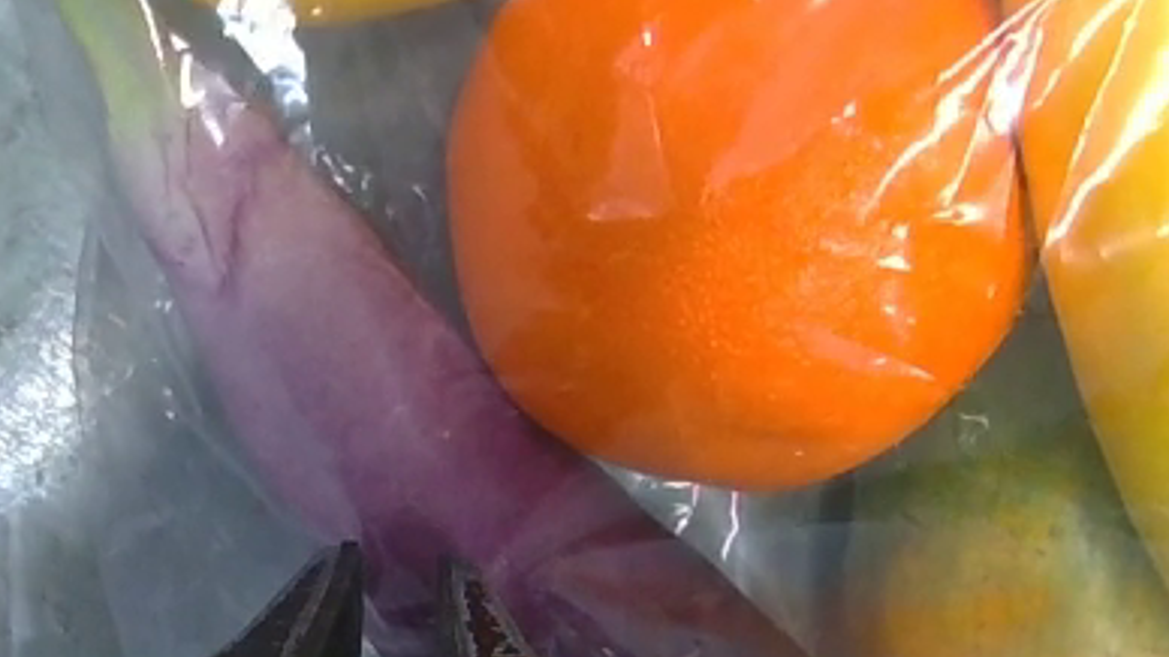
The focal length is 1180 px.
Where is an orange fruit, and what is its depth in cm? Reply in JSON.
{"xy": [742, 242], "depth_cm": 12.8}
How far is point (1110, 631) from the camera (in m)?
0.15
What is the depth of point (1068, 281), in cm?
13.4
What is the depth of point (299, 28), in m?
0.15
